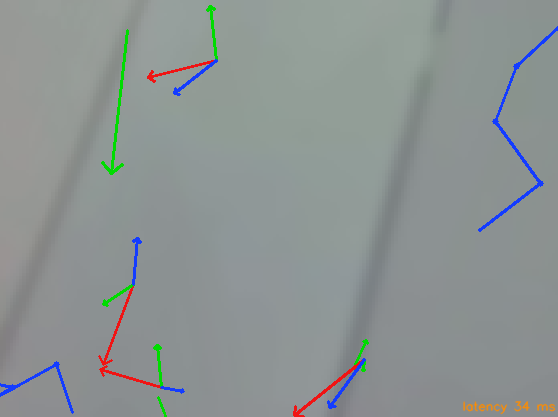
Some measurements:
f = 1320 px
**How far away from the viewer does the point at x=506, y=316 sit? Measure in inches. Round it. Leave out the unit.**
38

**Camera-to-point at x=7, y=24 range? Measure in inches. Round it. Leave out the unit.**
27

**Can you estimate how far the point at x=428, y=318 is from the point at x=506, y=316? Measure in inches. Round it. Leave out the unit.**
2

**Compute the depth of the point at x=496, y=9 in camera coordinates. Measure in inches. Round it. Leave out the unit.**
43

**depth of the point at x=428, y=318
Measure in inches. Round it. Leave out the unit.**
38

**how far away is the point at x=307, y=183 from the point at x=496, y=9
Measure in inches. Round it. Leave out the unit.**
10

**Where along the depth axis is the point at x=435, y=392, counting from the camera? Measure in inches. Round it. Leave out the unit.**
37

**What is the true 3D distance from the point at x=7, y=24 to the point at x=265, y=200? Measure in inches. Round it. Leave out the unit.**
10

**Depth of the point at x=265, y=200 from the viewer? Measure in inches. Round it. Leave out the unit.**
35

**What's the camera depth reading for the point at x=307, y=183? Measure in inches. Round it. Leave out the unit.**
37

